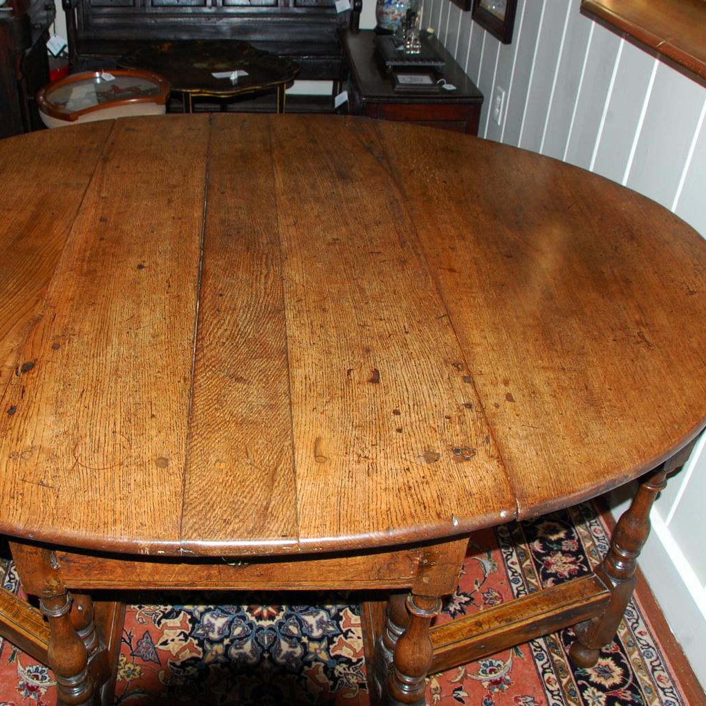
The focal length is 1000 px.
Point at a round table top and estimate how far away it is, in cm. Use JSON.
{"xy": [240, 337], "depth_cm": 149.1}
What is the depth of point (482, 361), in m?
1.43
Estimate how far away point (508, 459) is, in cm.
127.3
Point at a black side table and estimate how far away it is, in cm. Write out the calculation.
Location: (211, 61)
Edge pixels: (119, 59), (294, 77)
Size in the image = sqrt((294 - 119)^2 + (77 - 59)^2) = 176 px
Real size ≈ 69.4 cm
Depth = focal length * real size / size in the image = 1000 * 69.4 / 176 = 394.3 cm
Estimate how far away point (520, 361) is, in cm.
142.5
